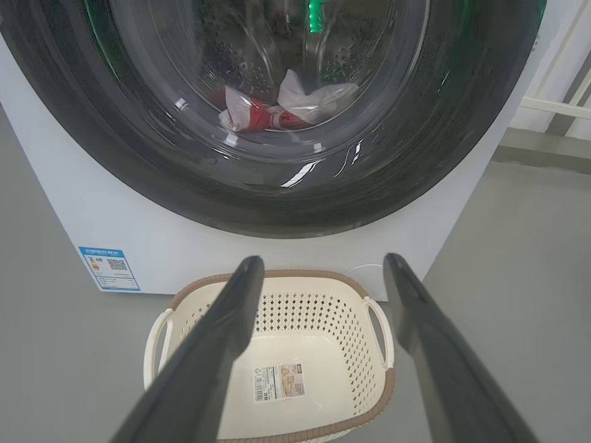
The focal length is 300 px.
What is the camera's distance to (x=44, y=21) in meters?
0.260

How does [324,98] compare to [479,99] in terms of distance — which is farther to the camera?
[324,98]

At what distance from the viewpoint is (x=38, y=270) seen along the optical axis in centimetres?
63.4

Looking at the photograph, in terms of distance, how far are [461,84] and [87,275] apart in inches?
28.17

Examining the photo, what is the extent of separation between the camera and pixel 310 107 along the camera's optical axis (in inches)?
16.89

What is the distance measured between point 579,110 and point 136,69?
1.554 metres

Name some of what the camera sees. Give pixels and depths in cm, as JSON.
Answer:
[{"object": "clothes", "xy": [279, 108], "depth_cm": 43.0}, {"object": "washing machine door", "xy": [410, 154], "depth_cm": 32.3}]

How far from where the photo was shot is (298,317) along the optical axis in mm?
539

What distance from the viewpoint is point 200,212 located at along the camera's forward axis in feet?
1.261

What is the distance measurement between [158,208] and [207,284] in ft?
0.426

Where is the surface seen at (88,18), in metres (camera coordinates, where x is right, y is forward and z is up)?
(-0.186, 0.273, 0.182)

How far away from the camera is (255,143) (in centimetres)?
40.0

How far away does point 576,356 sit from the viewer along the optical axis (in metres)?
0.535

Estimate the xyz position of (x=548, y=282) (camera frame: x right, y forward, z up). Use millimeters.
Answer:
(602, 668, -148)

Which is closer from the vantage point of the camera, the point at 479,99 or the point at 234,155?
the point at 479,99

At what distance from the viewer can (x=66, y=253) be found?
0.668 metres

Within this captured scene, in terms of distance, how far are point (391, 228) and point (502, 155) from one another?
962mm
